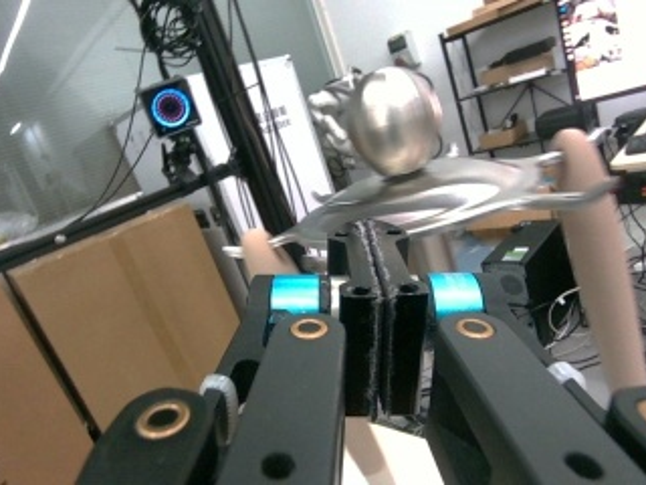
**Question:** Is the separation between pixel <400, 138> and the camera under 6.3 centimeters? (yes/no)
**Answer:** no

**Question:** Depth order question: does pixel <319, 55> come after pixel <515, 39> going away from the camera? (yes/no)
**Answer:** yes

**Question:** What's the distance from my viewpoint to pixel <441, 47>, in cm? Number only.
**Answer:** 316

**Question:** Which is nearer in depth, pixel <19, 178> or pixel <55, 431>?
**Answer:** pixel <55, 431>

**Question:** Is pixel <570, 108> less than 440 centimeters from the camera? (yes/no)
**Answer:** yes

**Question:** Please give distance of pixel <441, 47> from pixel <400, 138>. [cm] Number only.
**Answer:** 342

